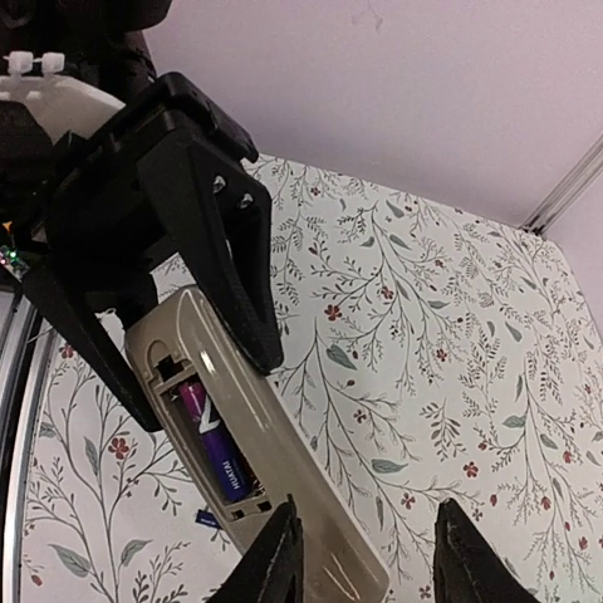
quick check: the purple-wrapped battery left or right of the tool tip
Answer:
From what I can see, left.
